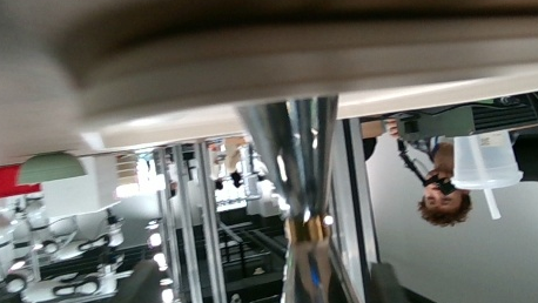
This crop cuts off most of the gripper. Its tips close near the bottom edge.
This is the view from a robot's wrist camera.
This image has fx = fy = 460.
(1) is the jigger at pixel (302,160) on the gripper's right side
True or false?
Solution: True
